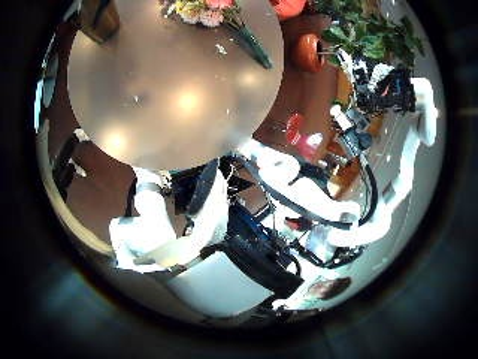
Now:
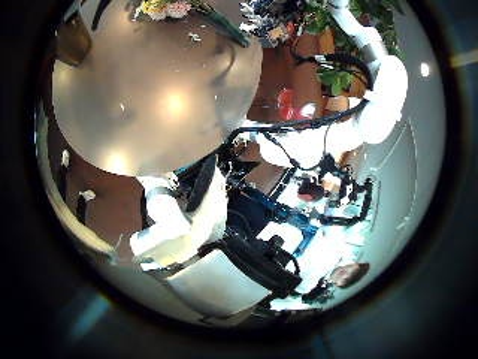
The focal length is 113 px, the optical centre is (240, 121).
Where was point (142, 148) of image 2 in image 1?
[145, 141]
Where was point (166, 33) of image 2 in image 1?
[194, 38]
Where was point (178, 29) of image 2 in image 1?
[207, 37]
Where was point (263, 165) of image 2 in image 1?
[256, 187]
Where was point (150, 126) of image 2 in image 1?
[158, 122]
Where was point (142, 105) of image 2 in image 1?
[156, 100]
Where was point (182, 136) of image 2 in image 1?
[187, 140]
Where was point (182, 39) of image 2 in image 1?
[209, 48]
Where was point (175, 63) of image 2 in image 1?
[197, 69]
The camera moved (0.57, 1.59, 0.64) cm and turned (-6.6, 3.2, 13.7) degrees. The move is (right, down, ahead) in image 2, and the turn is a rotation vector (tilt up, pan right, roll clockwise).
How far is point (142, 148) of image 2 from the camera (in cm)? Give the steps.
In image 1: (145, 141)
Lens distortion: too large to triangulate
Estimated depth ≈ 25.8 cm
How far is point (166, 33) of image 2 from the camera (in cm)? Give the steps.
In image 1: (194, 38)
Lens distortion: too large to triangulate
Estimated depth ≈ 23.8 cm
